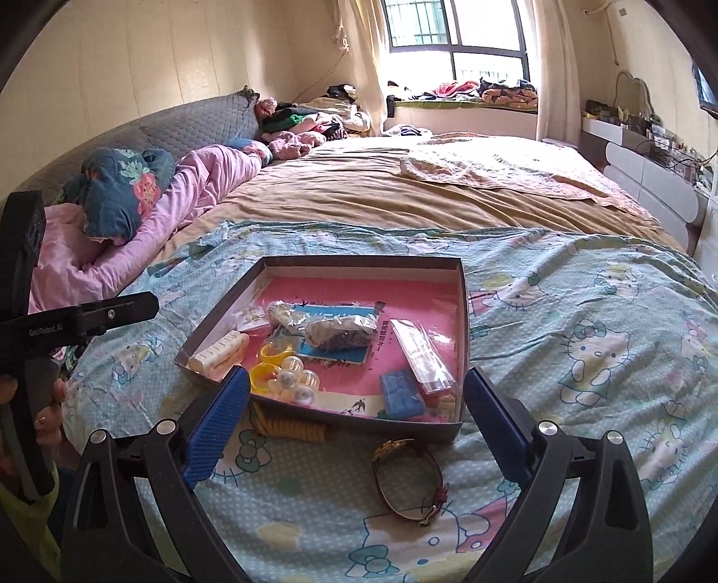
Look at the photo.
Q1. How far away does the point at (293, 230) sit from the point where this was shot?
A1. The point at (293, 230) sits about 58.4 centimetres away.

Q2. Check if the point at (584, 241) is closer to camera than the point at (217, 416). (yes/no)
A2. No.

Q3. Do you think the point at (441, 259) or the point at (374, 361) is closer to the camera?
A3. The nearer one is the point at (374, 361).

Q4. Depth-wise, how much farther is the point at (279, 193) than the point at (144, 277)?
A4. About 31.7 centimetres further away.

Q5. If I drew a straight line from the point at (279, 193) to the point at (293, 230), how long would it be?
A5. About 33.5 centimetres apart.

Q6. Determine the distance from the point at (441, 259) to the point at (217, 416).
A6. roughly 31.8 centimetres

